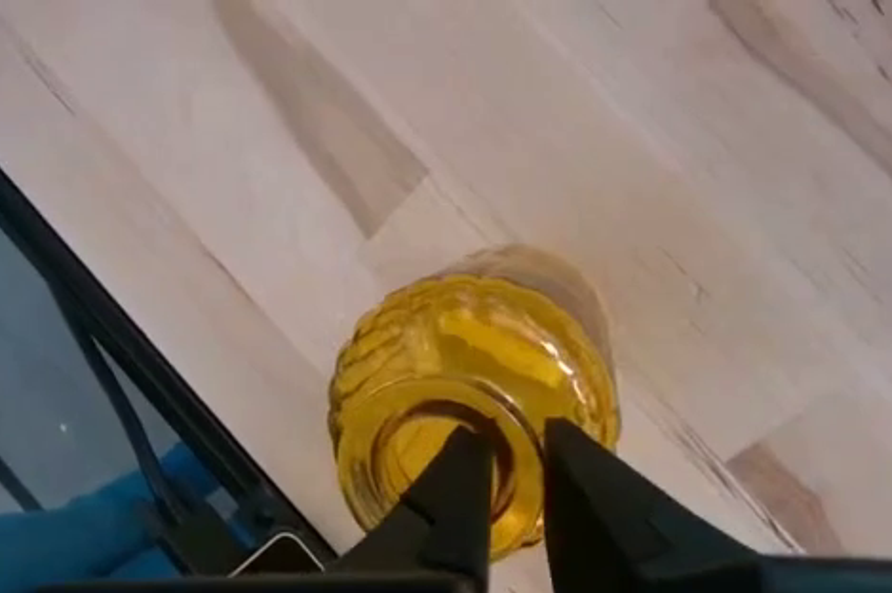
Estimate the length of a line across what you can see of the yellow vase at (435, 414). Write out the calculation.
Actual size ≈ 5.4 cm
Edges: (333, 434), (613, 381)
Size in the image = √((613 − 333)² + (434 − 381)²) = 285 px
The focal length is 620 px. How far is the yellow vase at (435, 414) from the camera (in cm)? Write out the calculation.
Depth = focal length × actual size ÷ size in the image = 620 × 5.4 ÷ 285 = 11.7 cm
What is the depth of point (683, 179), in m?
0.169
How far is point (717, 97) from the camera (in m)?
0.161
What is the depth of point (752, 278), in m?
0.169
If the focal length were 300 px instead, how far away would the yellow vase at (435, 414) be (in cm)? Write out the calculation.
Depth = focal length × actual size ÷ size in the image = 300 × 5.4 ÷ 285 = 5.7 cm
